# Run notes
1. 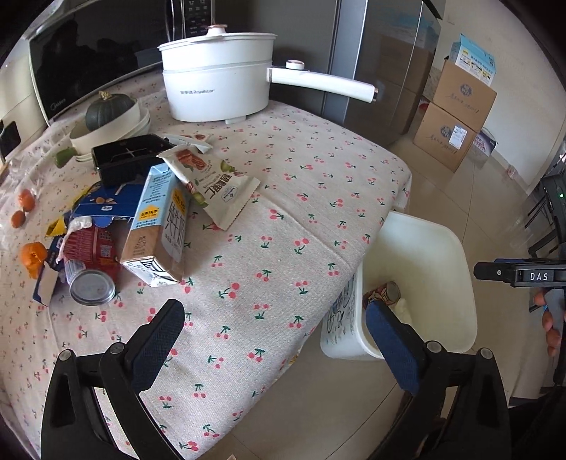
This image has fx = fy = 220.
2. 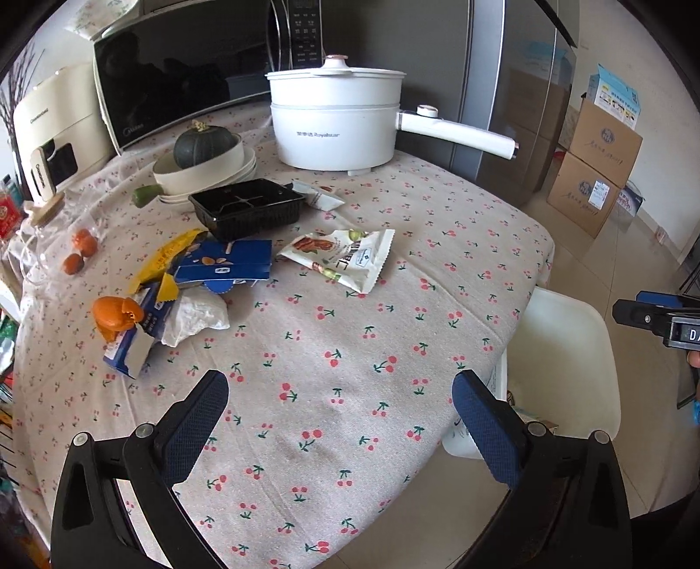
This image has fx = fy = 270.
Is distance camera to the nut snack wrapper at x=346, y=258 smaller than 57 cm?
Yes

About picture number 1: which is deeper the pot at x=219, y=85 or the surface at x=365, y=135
surface at x=365, y=135

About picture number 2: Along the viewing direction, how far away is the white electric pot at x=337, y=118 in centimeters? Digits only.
32

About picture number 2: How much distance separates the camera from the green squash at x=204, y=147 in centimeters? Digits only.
31

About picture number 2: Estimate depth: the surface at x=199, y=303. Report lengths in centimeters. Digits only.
21

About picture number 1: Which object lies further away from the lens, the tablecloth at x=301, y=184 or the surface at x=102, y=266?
tablecloth at x=301, y=184

